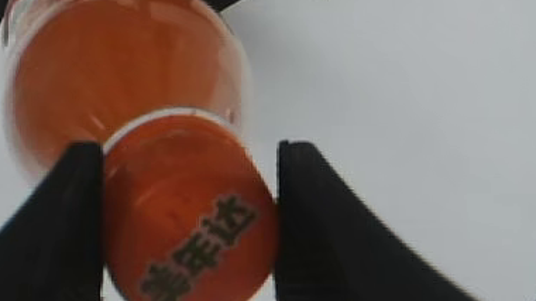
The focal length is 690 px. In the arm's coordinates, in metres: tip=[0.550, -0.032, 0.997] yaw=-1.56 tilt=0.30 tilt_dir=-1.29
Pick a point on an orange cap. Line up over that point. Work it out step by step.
Orange cap: pixel (189, 236)
Where the gripper would land: (192, 199)
Error right in the picture ~ -0.004 m
Error up in the picture ~ 0.001 m
Picture right, in the arm's axes = (cos(yaw), sin(yaw)) = (cos(-1.56), sin(-1.56)) = (0.011, -1.000)
Picture up, in the arm's axes = (-sin(yaw), cos(yaw)) = (1.000, 0.011)
Move = error right * picture right + error up * picture up = -0.004 * (0.011, -1.000) + 0.001 * (1.000, 0.011) = (0.001, 0.004) m
New position = tip + move = (0.550, -0.032) + (0.001, 0.004) = (0.551, -0.028) m
Distance to move = sqrt(0.001**2 + 0.004**2) = 0.004 m
Already lined up (within 0.02 m)? 0.004 < 0.02, so yes
